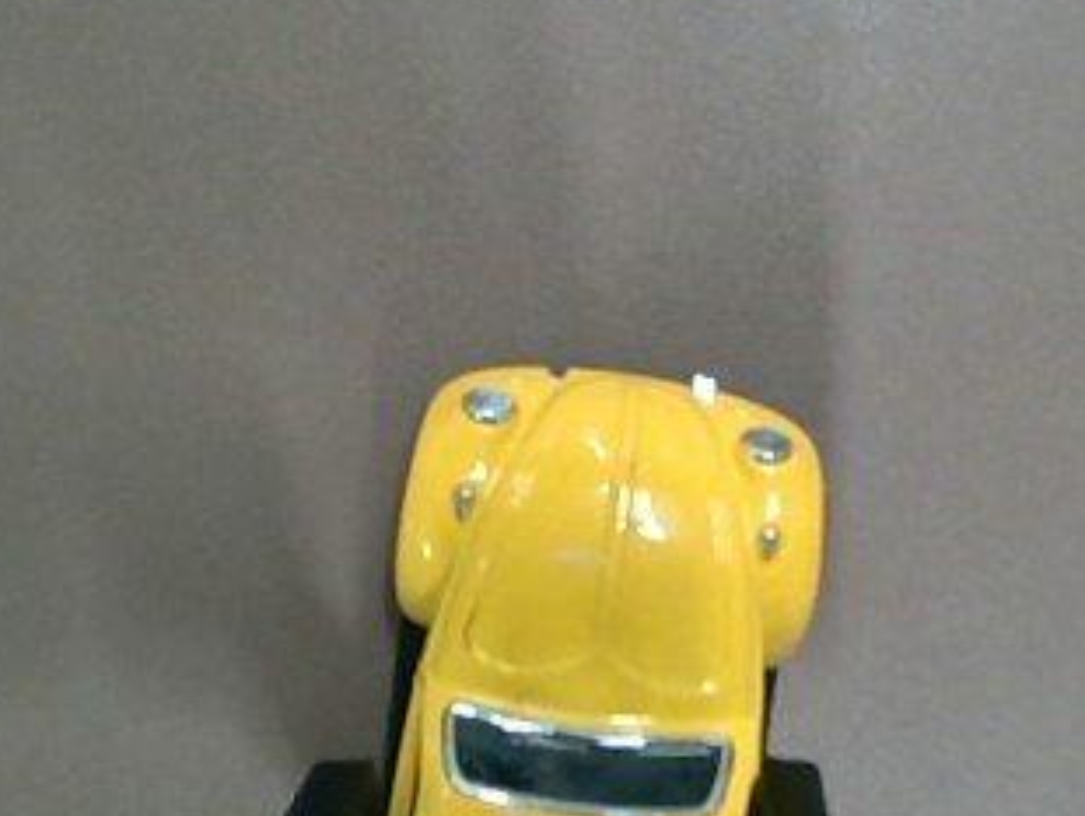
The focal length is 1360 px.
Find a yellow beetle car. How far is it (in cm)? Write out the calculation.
Location: (607, 548)
Opposite edges: (396, 761), (747, 802)
Span in the image = √((747 - 396)² + (802 - 761)²) = 353 px
Real span ≈ 3.6 cm
Distance from the camera = focal length · real span / span in the image = 1360 · 3.6 / 353 = 13.9 cm
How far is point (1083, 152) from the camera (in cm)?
17.0
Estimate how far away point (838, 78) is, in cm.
16.7
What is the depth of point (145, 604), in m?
0.167
